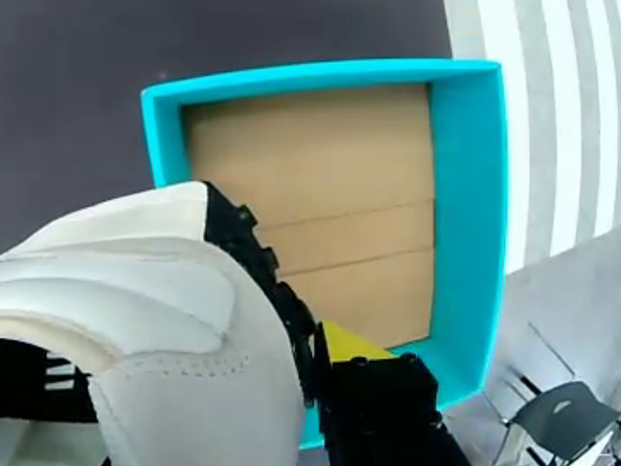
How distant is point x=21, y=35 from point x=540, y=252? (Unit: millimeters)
Roughly 2013 millimeters.

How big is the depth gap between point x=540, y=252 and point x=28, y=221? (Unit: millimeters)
About 1225 millimeters further away.

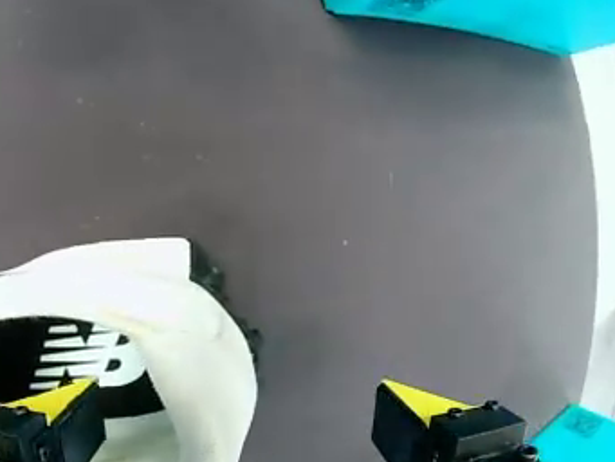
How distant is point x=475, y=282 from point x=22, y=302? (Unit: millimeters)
Roughly 275 millimeters.

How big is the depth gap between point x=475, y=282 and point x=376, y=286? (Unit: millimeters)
About 36 millimeters further away.

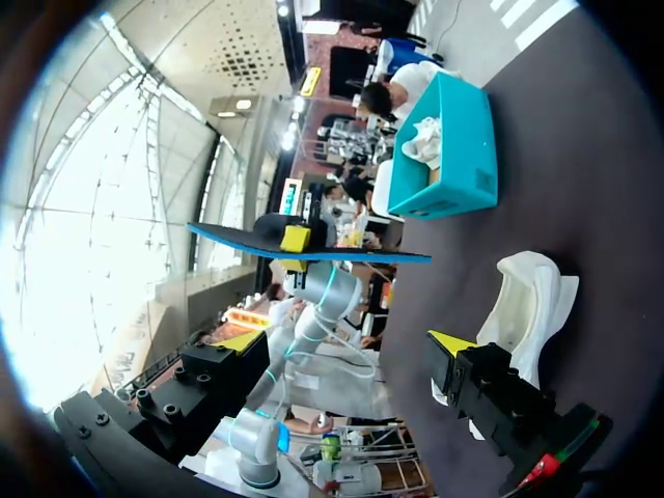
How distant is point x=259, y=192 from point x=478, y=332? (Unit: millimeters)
Roughly 7175 millimeters.

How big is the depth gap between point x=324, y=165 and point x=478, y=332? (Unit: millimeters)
About 6000 millimeters further away.

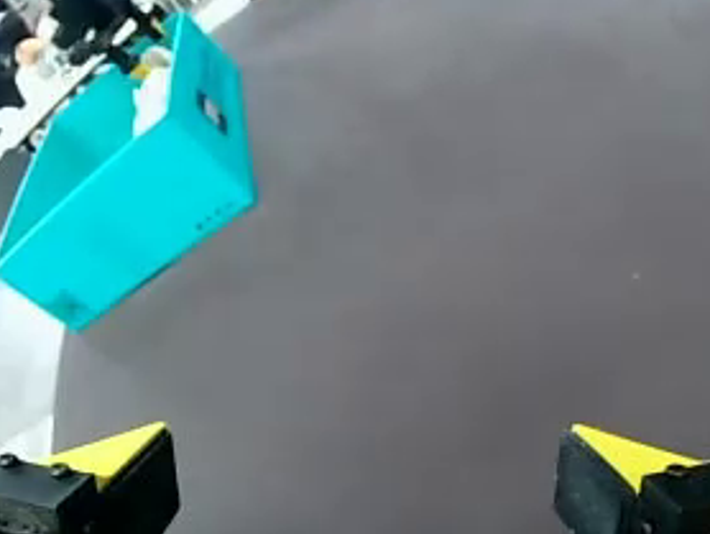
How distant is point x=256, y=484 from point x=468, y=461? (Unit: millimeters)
Roughly 157 millimeters.

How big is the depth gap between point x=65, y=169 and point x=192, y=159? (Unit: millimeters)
About 245 millimeters further away.

